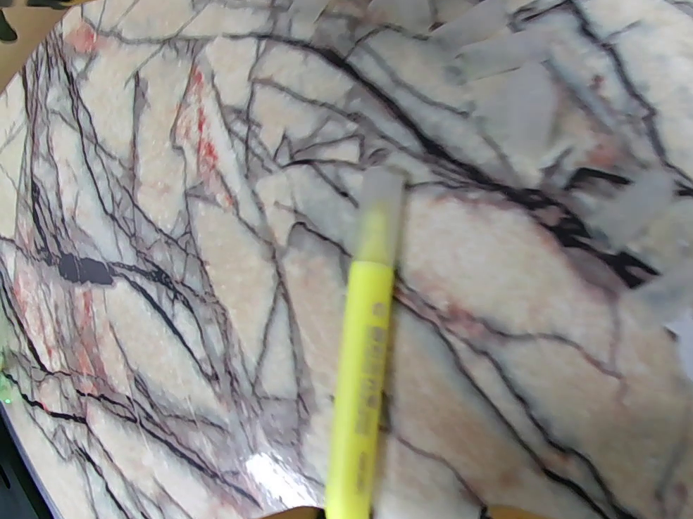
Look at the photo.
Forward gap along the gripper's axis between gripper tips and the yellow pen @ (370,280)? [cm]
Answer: roughly 8.2 cm
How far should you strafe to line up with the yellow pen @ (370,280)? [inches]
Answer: 0.6 in to the left
